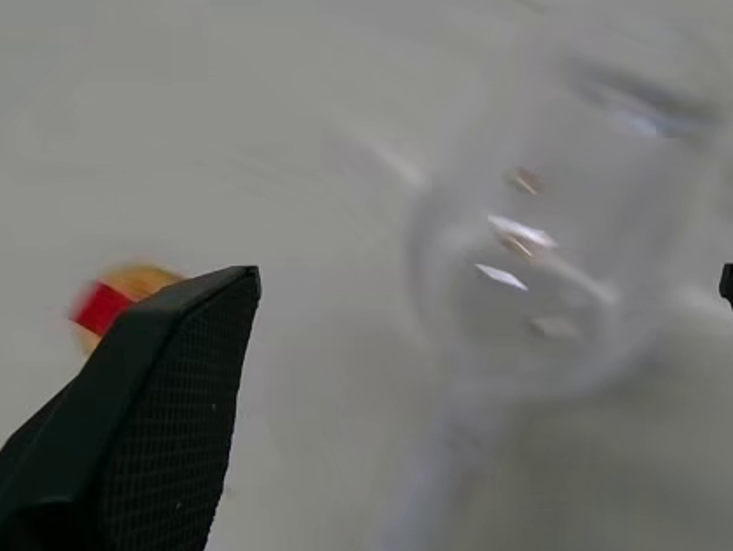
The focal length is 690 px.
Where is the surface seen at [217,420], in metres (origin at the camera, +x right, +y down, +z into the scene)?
(-0.018, 0.018, 0.087)

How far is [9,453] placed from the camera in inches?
2.53

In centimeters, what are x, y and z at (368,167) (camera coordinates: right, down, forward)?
(0.1, -3.6, 22.3)

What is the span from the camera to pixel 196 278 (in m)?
0.095

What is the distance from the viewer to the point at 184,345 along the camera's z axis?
77 millimetres

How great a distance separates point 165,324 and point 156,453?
0.044 feet

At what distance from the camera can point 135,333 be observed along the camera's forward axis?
2.96 inches

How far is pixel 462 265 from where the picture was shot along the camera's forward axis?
20.7 cm

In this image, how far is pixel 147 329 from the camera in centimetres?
7.5

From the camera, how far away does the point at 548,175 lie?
21.9cm

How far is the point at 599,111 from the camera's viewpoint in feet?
0.742

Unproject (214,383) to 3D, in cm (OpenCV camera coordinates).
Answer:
(-1.8, 1.3, 8.6)

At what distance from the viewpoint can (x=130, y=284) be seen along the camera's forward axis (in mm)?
207
